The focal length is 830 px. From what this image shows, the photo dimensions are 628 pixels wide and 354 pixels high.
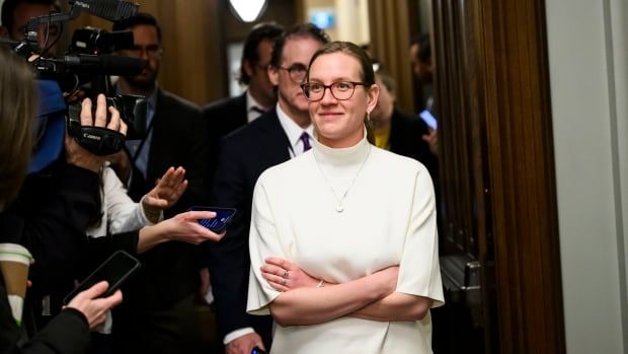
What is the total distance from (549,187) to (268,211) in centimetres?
81

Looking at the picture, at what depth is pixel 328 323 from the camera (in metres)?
1.92

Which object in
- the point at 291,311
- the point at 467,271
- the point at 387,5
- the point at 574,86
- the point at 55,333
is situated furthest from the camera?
the point at 387,5

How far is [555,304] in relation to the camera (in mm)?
2312

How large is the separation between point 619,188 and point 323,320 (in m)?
0.91

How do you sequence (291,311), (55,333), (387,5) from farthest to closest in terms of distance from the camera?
(387,5) > (291,311) > (55,333)

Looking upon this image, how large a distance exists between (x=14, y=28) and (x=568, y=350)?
1.84 meters

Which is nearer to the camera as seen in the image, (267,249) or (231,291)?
(267,249)

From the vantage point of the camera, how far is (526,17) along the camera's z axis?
227 cm

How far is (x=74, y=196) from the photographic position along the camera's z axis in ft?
5.78

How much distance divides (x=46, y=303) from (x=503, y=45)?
1.38m

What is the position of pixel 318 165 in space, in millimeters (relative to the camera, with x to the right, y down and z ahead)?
(11, -27, 2025)

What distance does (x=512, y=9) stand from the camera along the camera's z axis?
7.48ft

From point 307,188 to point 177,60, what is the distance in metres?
2.10

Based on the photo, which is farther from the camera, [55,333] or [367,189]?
[367,189]

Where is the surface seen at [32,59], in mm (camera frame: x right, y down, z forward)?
(-640, -268, 1887)

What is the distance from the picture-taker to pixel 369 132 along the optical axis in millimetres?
2182

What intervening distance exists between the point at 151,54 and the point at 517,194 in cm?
149

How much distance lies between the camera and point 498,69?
2287 mm

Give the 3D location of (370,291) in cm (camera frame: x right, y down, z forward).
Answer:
(13, 26, 187)

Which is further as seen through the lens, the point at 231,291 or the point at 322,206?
the point at 231,291

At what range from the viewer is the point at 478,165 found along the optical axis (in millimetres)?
2473

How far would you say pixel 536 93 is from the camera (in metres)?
2.28
